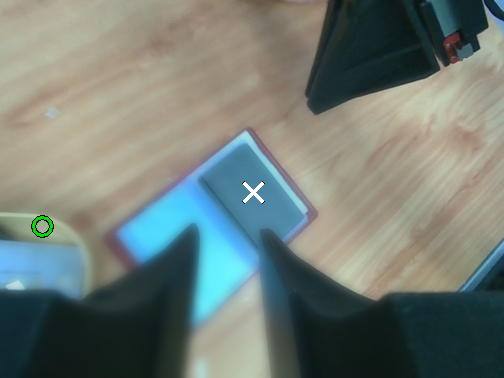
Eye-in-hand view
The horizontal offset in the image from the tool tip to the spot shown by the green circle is 13.2 cm to the left.
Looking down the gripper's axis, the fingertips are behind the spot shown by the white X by 10.7 cm.
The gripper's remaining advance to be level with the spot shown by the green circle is 4.8 cm.
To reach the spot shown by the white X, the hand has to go right.
